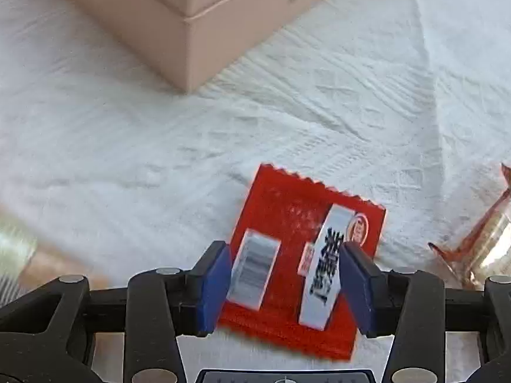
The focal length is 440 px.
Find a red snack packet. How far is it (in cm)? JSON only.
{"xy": [283, 281], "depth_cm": 17.2}
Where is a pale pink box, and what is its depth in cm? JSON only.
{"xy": [192, 2], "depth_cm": 18.8}
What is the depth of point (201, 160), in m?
0.21
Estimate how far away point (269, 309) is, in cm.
16.9
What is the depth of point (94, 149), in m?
0.21
